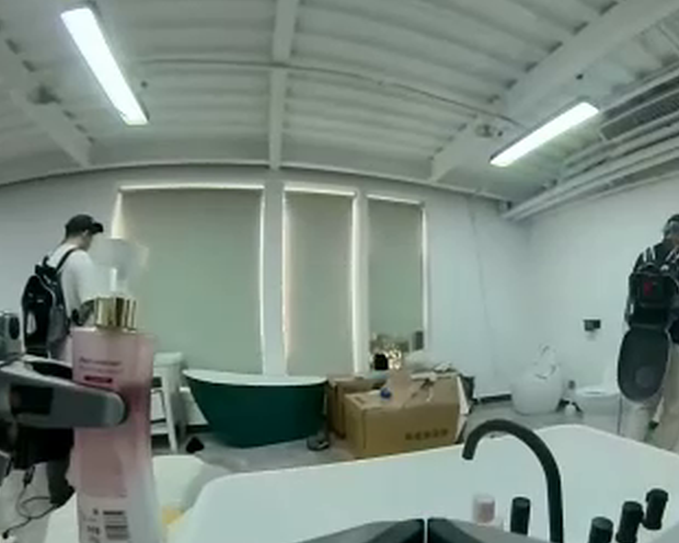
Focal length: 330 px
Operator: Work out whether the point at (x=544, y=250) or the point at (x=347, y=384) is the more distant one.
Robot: point at (x=544, y=250)
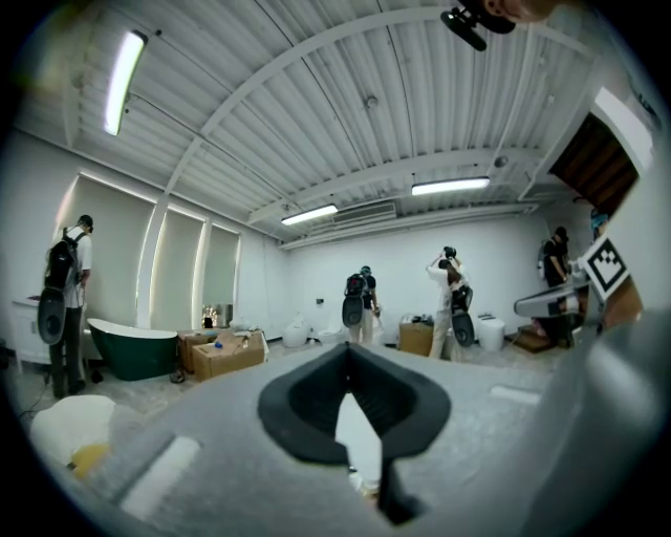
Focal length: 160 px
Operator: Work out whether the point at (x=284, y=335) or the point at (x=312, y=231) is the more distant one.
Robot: point at (x=312, y=231)
